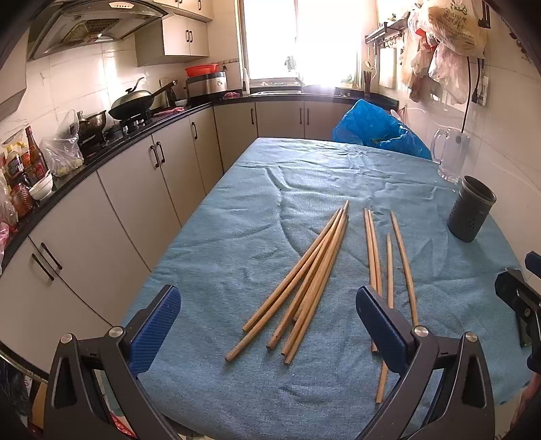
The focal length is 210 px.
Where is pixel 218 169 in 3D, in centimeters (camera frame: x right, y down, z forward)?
(-44.4, -51.1, 177.1)

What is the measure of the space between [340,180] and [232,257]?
0.284 meters

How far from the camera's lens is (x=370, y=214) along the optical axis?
0.319 meters

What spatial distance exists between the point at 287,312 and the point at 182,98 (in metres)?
2.124

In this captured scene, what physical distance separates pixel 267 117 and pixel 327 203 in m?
1.346

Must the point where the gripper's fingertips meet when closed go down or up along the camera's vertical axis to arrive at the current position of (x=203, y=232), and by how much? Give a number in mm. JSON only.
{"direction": "up", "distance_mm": 26}

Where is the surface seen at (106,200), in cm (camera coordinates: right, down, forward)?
(-68.7, -10.9, 67.5)

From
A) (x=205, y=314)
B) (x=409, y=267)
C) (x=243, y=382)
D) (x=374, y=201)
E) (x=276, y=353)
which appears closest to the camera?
(x=243, y=382)

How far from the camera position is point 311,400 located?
0.423ft

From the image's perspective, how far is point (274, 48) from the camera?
1504mm

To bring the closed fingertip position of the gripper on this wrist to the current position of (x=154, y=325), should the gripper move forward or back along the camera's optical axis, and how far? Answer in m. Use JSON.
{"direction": "back", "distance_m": 0.053}

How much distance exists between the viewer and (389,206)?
0.341 metres

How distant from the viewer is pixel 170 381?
14.3 cm

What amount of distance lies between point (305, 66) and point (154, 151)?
5.411 ft

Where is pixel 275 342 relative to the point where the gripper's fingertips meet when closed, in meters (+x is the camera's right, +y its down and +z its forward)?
(0.006, 0.074, 0.045)

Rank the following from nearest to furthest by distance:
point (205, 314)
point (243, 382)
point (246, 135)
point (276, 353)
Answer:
point (243, 382), point (276, 353), point (205, 314), point (246, 135)

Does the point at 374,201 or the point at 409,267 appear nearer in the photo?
the point at 409,267

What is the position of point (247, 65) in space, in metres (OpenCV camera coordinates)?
(-0.215, -1.656, 1.653)

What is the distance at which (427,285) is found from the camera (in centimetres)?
20.8

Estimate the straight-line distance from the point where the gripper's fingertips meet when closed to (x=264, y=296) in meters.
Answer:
0.100

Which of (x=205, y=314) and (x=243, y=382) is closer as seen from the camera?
(x=243, y=382)

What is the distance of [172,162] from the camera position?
1.111 metres

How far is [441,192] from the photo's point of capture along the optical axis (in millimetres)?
378

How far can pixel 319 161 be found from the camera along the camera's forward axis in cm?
49.3

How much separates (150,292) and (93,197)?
0.697 metres

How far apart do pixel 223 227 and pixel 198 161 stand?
1280 millimetres
